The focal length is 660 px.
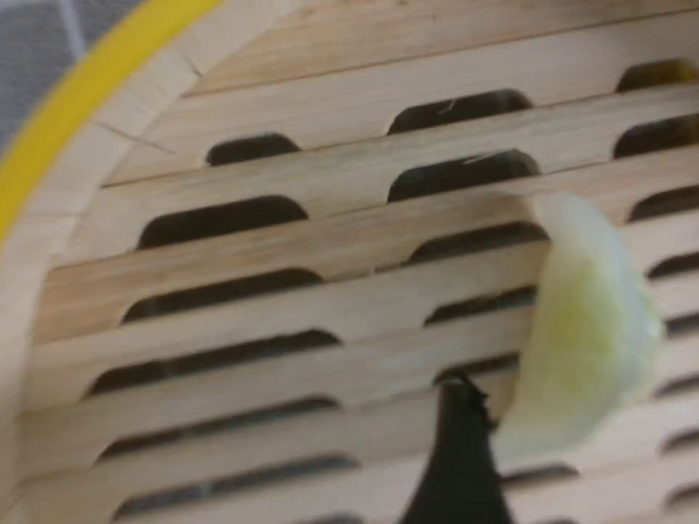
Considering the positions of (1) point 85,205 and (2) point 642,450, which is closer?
(1) point 85,205

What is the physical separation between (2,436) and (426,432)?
0.089 m

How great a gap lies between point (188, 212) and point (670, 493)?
13.5 centimetres

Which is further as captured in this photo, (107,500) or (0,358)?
(107,500)

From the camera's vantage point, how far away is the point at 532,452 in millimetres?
145

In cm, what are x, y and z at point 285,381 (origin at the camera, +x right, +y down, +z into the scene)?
(-1.4, 2.7, 14.9)

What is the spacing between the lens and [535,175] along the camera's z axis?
0.492 feet

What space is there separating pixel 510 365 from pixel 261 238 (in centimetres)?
6.5

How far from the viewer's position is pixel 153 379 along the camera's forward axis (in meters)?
0.146

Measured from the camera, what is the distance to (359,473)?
15.0 centimetres

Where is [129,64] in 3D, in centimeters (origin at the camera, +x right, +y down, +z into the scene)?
(-3.5, -3.2, 10.7)

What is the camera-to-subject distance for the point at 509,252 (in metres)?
0.151

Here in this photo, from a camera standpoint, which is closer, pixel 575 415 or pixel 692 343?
pixel 575 415

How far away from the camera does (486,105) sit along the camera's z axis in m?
0.150

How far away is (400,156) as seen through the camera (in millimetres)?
147

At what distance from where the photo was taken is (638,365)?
0.130 meters

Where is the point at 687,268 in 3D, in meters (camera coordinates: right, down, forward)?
(0.081, 0.001, 0.155)

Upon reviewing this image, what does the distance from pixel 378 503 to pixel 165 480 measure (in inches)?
1.91

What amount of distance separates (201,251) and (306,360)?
3.4cm

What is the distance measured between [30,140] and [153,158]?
3.4 centimetres

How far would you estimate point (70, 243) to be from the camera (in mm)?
138
